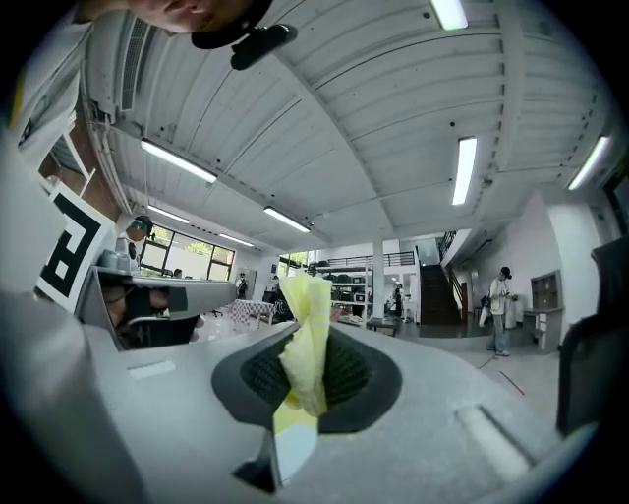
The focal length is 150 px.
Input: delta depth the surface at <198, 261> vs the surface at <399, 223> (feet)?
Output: Around 4.7 ft deeper.
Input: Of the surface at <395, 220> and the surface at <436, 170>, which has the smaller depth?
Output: The surface at <436, 170> is in front.
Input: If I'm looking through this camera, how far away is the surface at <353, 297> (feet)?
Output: Roughly 10.6 ft.
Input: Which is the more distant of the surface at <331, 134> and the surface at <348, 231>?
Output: The surface at <348, 231> lies farther out.
